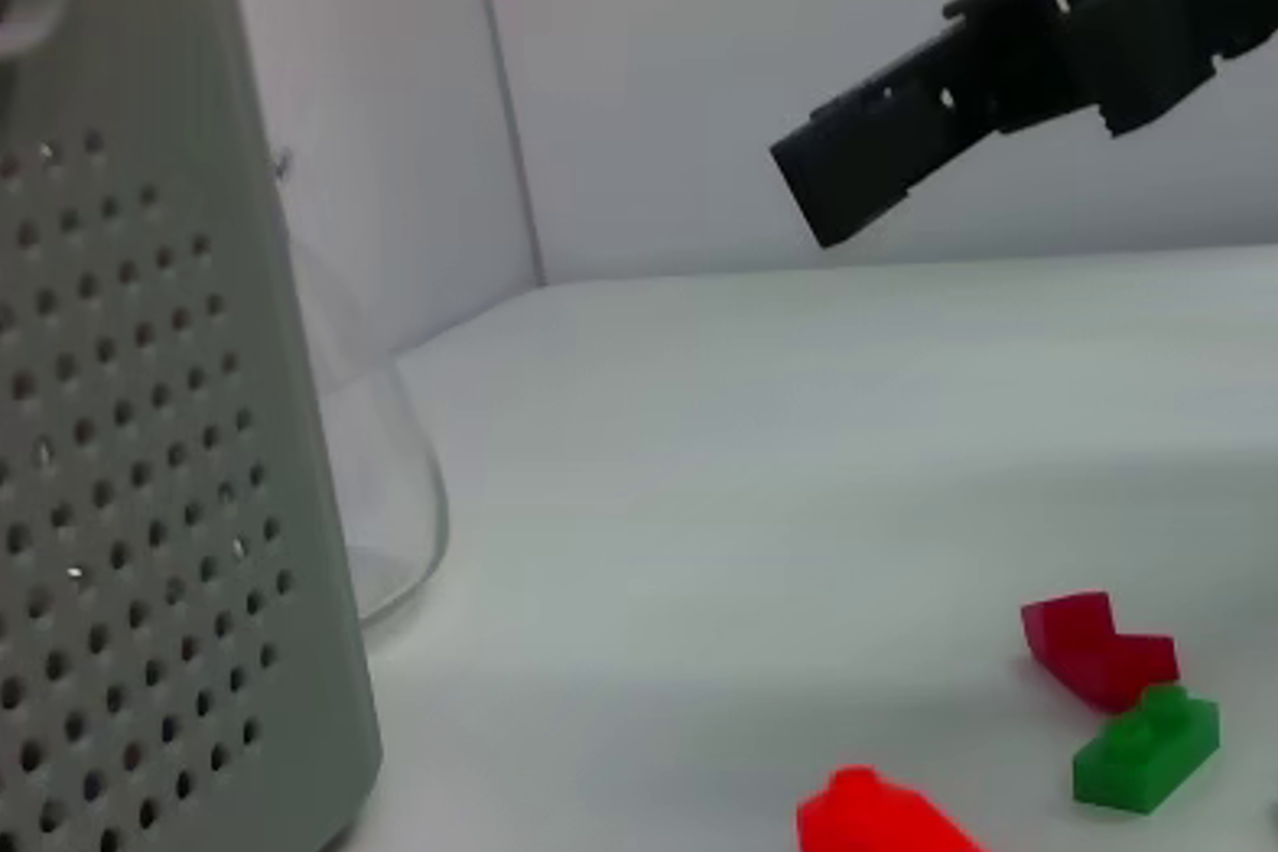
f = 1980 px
<question>Would a gripper starting at the right edge of the image have less or more risk of hitting the green block seen at [1149, 752] than one at the left edge? Answer in JSON.</question>
<answer>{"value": "more"}</answer>
<question>To hide the dark red block seen at [1071, 632], which half of the photo should you cover, the right or left? Answer in JSON.</question>
<answer>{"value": "right"}</answer>
<question>Rotating the image by a full turn, which half holds the green block seen at [1149, 752], right or left? Answer in JSON.</question>
<answer>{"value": "right"}</answer>
<question>Which half of the picture would contain the dark red block seen at [1071, 632], left or right, after a flip that keeps the top and bottom edges where they are? Answer in JSON.</question>
<answer>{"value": "left"}</answer>
